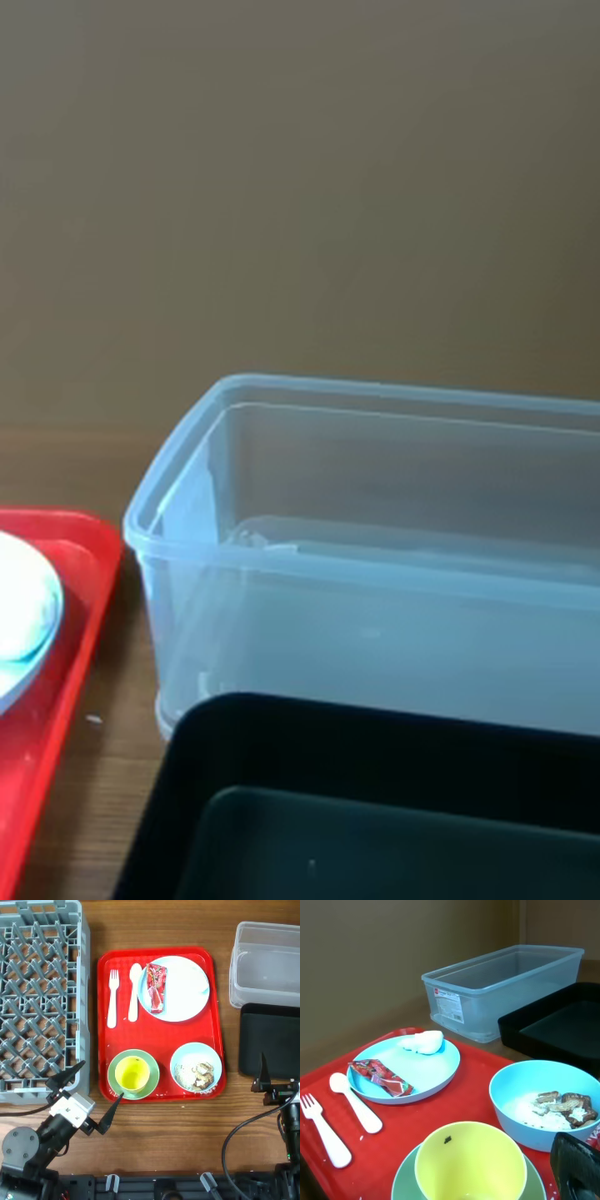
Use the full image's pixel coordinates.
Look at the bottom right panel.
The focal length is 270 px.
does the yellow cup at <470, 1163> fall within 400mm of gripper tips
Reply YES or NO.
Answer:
YES
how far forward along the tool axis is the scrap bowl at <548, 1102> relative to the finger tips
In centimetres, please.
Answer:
19.3
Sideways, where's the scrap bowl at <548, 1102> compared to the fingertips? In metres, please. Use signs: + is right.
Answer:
0.153
